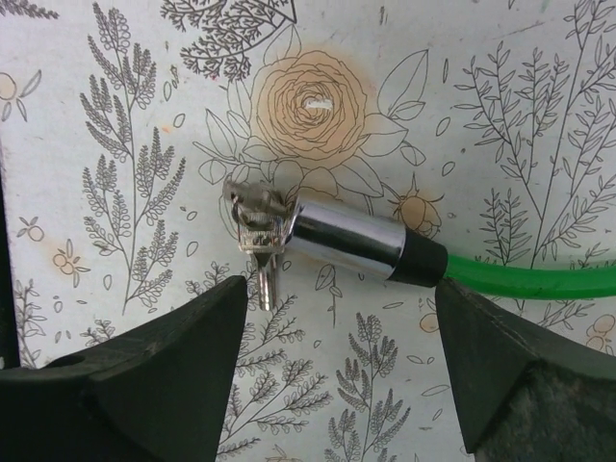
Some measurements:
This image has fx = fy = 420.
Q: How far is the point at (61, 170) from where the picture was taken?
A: 157 mm
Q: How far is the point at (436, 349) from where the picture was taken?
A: 175 mm
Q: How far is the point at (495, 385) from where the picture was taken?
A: 88 mm
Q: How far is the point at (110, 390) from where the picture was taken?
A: 66 mm
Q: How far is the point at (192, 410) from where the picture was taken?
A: 100 mm
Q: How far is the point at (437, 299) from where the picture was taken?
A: 147 mm
